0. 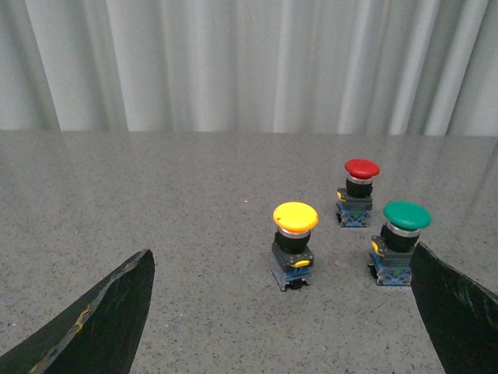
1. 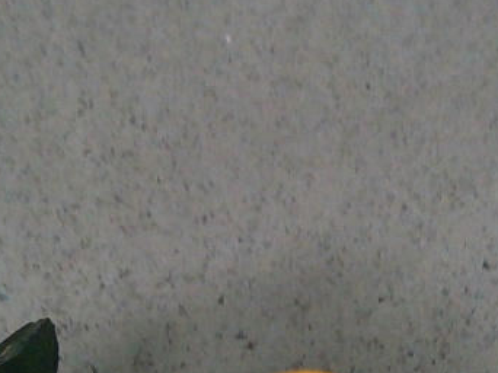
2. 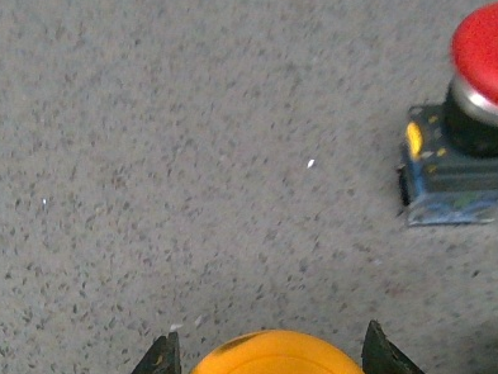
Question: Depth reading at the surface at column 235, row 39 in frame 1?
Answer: 0.270 meters

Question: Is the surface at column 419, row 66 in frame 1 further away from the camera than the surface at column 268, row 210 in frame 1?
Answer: yes

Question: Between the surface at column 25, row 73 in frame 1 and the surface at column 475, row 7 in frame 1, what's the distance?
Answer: 0.228 meters

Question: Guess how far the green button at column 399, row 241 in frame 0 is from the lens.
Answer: 0.270 meters

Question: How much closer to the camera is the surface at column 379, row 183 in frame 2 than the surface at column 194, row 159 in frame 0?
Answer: 0.337 meters

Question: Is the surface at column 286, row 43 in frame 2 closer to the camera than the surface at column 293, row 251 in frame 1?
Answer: no

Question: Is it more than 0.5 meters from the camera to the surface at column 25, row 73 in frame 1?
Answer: no

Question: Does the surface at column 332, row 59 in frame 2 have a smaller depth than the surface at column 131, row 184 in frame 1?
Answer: no

